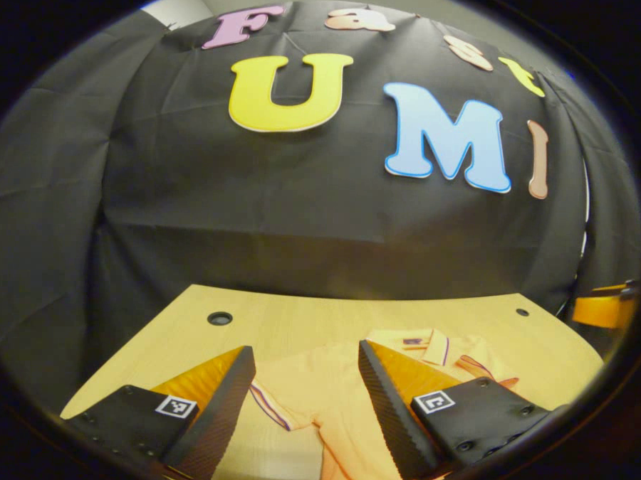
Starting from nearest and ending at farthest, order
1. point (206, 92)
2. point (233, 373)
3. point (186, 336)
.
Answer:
point (233, 373) → point (186, 336) → point (206, 92)

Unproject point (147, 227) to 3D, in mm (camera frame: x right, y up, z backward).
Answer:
(-542, 49, -567)

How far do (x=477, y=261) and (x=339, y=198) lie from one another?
495mm

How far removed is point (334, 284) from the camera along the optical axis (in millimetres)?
608

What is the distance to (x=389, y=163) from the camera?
535 mm

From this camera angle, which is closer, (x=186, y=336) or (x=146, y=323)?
(x=186, y=336)

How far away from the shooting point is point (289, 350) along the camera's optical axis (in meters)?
0.384

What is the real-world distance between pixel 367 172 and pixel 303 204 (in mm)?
186

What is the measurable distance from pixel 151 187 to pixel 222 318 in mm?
500

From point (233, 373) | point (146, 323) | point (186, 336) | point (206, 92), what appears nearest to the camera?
point (233, 373)

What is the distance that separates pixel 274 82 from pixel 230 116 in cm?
17.7

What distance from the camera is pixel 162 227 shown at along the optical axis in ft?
1.870

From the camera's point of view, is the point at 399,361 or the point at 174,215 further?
the point at 174,215

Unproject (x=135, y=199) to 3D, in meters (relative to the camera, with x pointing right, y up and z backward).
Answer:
(-0.590, 0.157, -0.545)

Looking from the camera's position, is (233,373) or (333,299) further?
(333,299)

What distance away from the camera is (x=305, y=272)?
60.0cm

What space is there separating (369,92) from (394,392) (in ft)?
2.294

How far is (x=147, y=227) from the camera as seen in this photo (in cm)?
56.7

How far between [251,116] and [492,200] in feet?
2.484

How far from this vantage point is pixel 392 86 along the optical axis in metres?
0.485

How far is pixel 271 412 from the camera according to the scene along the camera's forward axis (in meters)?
0.225

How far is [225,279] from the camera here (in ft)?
2.002

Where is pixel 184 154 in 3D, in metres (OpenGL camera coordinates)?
(-0.387, 0.286, -0.528)
